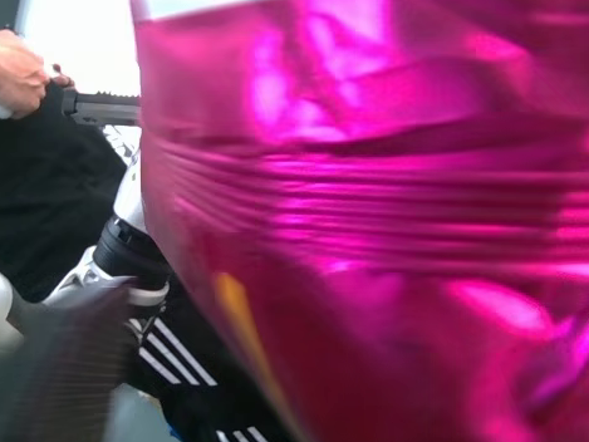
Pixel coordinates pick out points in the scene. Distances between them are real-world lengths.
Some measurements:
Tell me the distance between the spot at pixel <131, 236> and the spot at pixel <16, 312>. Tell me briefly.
Around 9.3 centimetres, point to point.
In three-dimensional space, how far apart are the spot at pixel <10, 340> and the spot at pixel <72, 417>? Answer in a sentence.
They're about 29.7 centimetres apart.
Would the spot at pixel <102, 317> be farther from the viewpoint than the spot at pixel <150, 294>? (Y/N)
N
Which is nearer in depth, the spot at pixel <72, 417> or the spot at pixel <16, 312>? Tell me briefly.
Looks like the spot at pixel <72, 417>.
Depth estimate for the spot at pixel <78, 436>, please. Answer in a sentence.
Its depth is about 6.7 centimetres.
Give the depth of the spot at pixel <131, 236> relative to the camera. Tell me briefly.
Approximately 34.7 centimetres.
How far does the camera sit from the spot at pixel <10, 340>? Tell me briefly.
Roughly 31.1 centimetres from the viewpoint.
